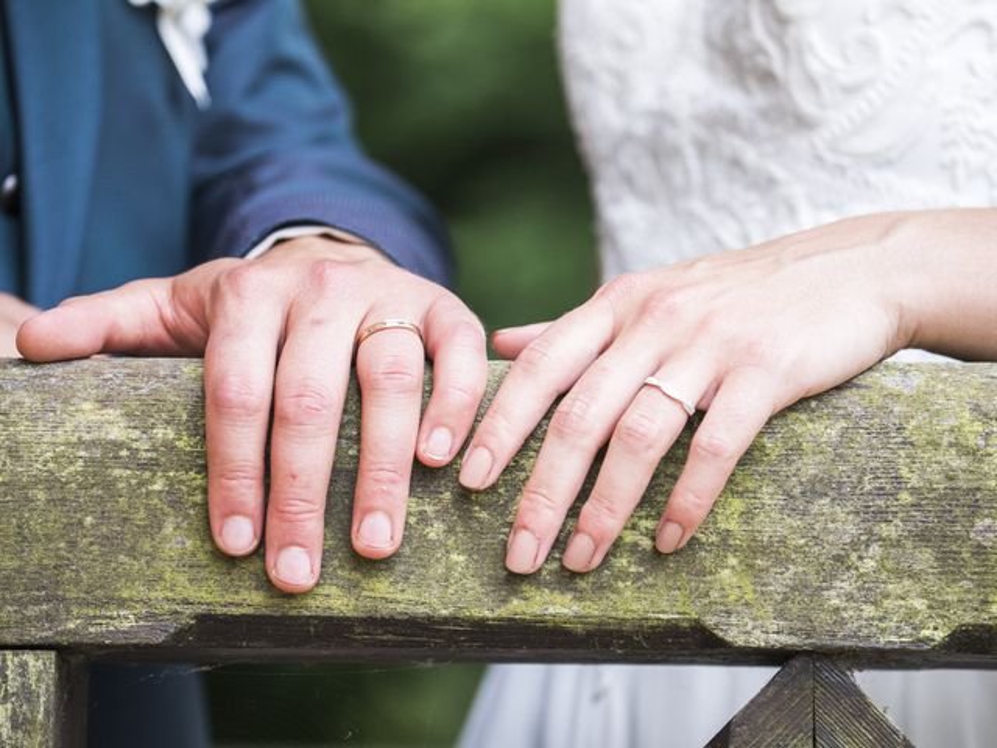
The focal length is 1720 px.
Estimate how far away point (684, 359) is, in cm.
58.4
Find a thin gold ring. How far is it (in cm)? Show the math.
Position in the image: (388, 328)
Endpoints: (357, 334), (418, 326)
Apparent size = sqrt((418 - 357)**2 + (334 - 326)**2) = 62 px
Real size ~ 2.1 cm
Depth = focal length * real size / apparent size = 1720 * 2.1 / 62 = 58.3 cm
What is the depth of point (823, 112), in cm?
84.9
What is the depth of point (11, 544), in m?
0.560
